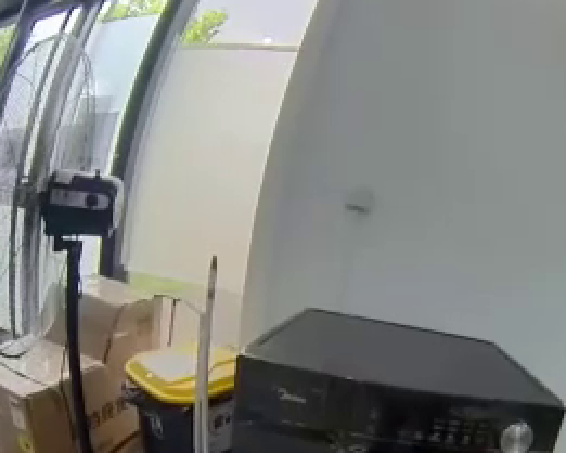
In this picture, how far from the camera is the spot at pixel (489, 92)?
109.7 centimetres.
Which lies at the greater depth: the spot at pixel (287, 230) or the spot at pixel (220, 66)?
The spot at pixel (220, 66) is the more distant one.
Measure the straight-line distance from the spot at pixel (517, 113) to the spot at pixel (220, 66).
139.0 centimetres
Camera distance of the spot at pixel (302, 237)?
Looks like 124.2 centimetres.
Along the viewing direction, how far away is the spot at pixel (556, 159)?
99.0 centimetres or so.
